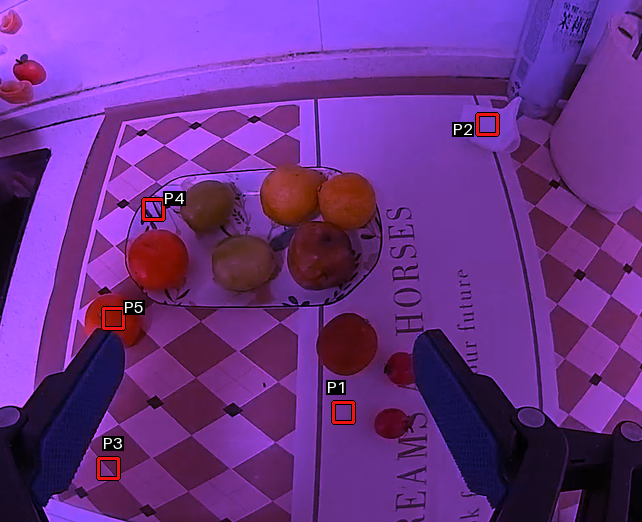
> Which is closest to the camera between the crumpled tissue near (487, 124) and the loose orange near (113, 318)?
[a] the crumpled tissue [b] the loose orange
[b] the loose orange
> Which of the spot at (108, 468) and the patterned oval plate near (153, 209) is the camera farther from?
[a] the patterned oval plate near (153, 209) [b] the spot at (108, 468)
[a] the patterned oval plate near (153, 209)
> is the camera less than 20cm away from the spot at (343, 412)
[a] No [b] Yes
[a] No
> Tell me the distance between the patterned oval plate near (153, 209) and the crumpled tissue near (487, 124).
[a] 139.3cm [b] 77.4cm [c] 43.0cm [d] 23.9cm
[c] 43.0cm
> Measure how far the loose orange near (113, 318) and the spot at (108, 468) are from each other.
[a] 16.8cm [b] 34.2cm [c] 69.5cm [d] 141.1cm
[a] 16.8cm
